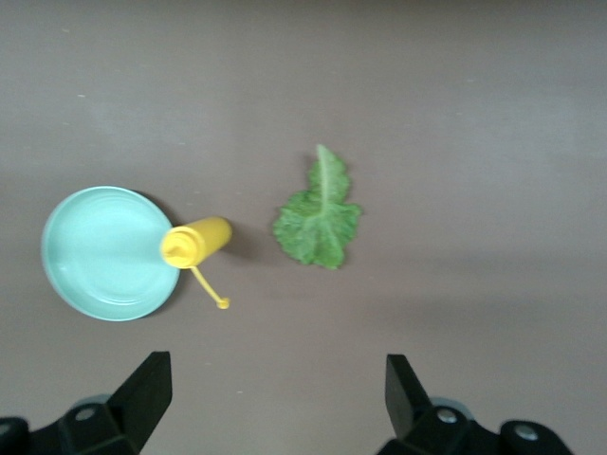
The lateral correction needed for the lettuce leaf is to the right.
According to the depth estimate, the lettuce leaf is 0.519 m from the camera.
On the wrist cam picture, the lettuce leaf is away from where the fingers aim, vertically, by 0.021 m up.
